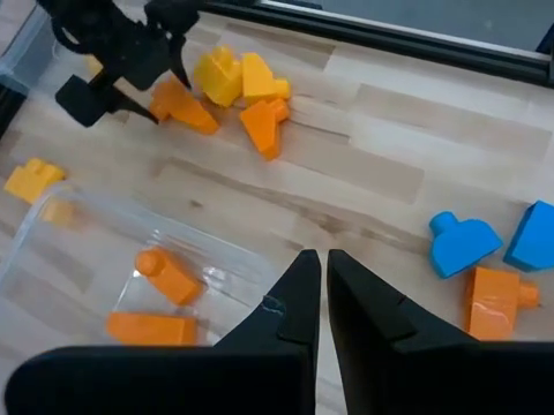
Operator: A person stands opposite the camera, facing it. Is 'reach left from the blue block seen at (465,240)' the right advice for getting the small yellow block seen at (32,178)?
Robot: No
Operator: Would it be wrong to deny that the orange block seen at (499,294) is to the left of the small yellow block seen at (32,178), from the camera's perspective?
Robot: No
Operator: If this photo were flipped upside down, would the small yellow block seen at (32,178) appear below the orange block seen at (499,294)?
Robot: Yes
